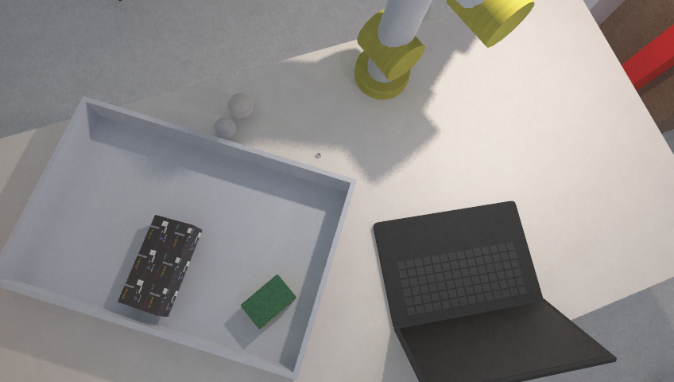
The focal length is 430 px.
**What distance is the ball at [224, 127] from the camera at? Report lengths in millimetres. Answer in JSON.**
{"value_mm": 930}

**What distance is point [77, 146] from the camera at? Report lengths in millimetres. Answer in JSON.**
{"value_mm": 911}

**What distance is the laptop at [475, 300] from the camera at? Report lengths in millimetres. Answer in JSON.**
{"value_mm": 899}

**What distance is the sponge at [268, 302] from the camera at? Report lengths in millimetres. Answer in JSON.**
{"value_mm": 844}

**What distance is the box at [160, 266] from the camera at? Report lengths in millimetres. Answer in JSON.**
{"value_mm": 835}

